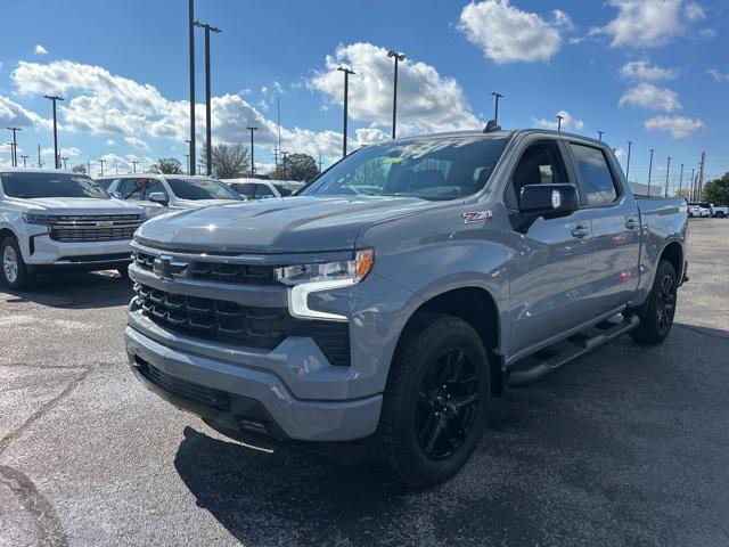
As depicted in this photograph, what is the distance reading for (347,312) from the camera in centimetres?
241

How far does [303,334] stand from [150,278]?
1.04m

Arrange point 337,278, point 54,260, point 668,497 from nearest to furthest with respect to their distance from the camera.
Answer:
1. point 337,278
2. point 668,497
3. point 54,260

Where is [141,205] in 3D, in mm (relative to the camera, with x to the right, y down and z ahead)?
(-3784, -1152, 9961)

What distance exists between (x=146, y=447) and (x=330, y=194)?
6.45ft

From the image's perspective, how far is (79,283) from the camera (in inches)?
369

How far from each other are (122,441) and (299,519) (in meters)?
1.41

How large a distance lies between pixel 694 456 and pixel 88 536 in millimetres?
3260

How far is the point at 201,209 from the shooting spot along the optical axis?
330 centimetres

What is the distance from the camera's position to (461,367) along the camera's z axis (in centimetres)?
306

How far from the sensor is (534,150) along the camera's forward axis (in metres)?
3.93

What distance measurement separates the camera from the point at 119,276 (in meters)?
10.2

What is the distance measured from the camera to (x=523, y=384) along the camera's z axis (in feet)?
11.4

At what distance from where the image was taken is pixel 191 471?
125 inches

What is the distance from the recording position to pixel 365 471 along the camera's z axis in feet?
10.3

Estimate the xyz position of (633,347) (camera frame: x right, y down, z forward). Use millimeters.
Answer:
(2688, 733, 5848)

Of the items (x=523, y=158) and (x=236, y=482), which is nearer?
(x=236, y=482)

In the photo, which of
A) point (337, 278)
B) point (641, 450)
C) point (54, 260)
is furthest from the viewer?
point (54, 260)

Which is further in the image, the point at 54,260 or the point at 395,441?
the point at 54,260

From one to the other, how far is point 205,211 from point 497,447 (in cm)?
218

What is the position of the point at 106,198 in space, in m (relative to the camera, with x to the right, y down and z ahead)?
(-4.25, -1.23, 9.66)

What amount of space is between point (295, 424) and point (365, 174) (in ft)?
7.36

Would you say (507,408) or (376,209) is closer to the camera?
(376,209)
